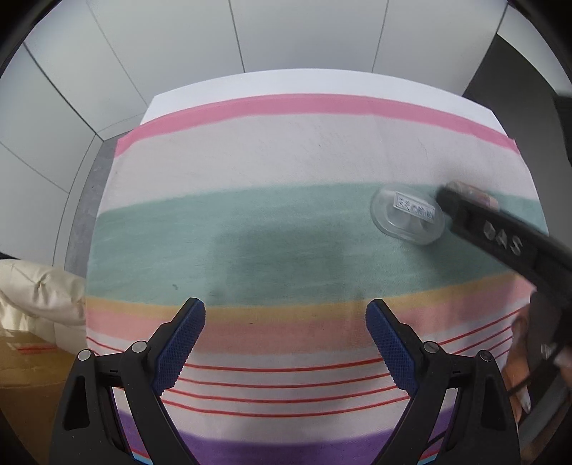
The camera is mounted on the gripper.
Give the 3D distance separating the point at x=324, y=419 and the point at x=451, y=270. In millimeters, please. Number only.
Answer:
145
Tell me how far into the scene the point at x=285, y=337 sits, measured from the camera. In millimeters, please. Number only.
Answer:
132
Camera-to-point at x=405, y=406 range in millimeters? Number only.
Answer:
110
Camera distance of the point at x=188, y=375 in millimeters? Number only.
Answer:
125
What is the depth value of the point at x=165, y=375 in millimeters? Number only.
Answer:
63
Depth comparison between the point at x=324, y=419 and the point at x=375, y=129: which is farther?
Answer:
point at x=375, y=129
